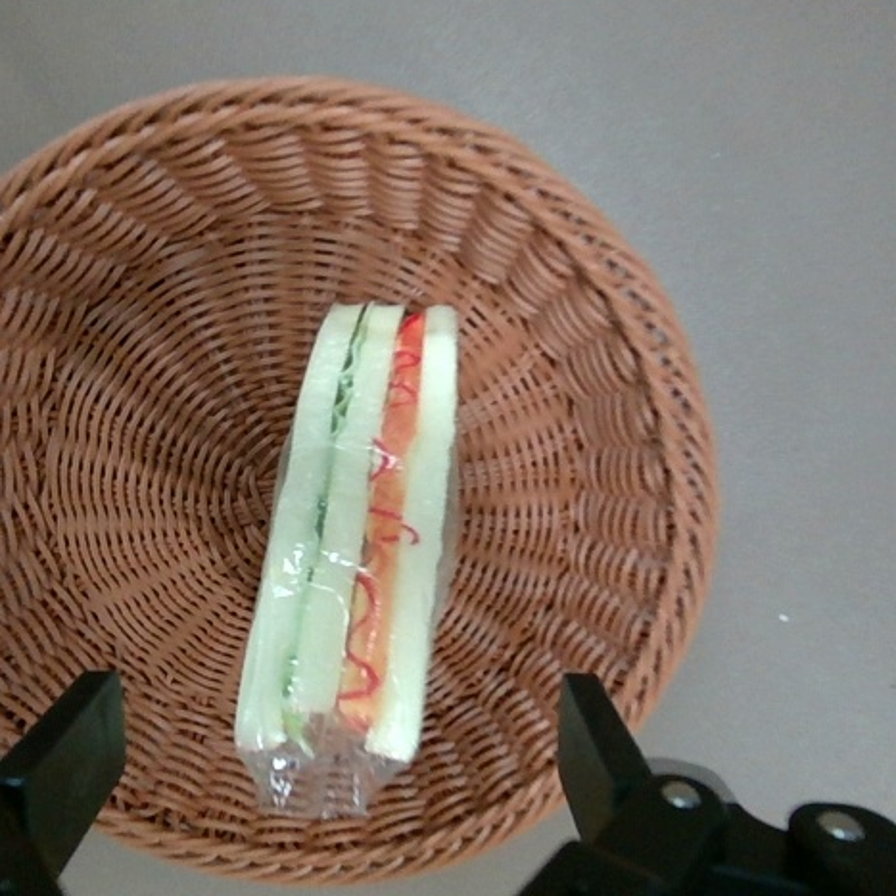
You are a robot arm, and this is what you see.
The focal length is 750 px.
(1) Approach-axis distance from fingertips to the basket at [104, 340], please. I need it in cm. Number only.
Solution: 14.3
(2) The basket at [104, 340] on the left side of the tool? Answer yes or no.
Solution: Yes.
